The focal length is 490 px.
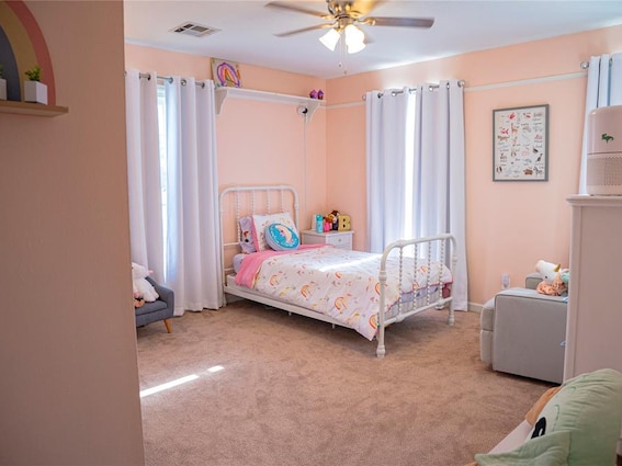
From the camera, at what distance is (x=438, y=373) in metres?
3.33

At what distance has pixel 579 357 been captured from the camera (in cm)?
188

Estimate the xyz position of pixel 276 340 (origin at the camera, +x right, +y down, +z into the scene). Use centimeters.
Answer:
(-28, 88, 406)

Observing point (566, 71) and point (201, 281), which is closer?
point (566, 71)

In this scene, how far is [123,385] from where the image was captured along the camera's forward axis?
1.43 metres

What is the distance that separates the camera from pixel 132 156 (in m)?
4.35

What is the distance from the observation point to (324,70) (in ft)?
18.2

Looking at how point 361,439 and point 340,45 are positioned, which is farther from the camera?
point 340,45

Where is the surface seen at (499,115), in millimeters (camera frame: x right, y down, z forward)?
(1754, -1090, 4550)

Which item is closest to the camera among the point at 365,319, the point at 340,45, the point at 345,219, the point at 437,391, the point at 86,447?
the point at 86,447

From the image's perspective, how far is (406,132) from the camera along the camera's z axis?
5.20 metres

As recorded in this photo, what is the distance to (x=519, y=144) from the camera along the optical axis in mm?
4456

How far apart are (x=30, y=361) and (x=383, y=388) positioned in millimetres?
2270

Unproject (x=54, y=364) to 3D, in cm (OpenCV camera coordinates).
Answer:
(-67, 34, 131)

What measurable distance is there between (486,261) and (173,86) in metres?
3.43

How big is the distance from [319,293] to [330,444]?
1698 millimetres

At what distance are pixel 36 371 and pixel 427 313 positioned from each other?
13.1 ft

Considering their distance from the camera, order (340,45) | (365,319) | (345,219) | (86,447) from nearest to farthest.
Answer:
(86,447) < (365,319) < (340,45) < (345,219)

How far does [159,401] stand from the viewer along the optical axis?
2.96 m

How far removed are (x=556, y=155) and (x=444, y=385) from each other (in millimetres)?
2377

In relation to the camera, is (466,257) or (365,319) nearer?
(365,319)

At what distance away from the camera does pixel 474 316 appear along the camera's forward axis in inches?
185

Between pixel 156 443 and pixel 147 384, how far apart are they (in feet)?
2.54
